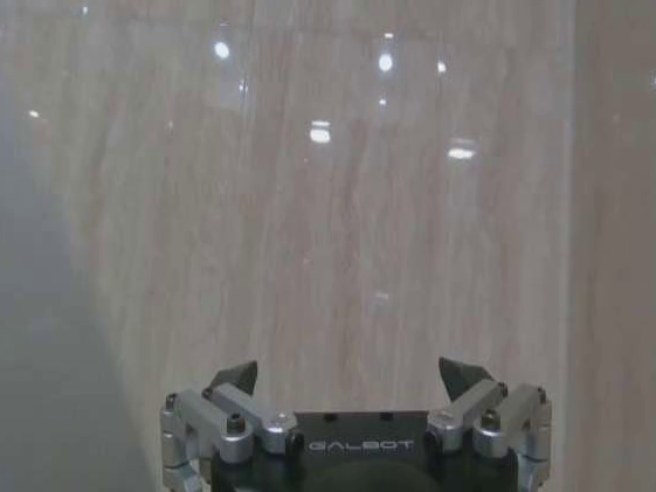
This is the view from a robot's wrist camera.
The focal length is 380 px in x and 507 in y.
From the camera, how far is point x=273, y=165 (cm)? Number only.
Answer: 55.2
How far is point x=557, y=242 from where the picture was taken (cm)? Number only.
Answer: 50.4
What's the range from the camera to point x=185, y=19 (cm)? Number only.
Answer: 58.2
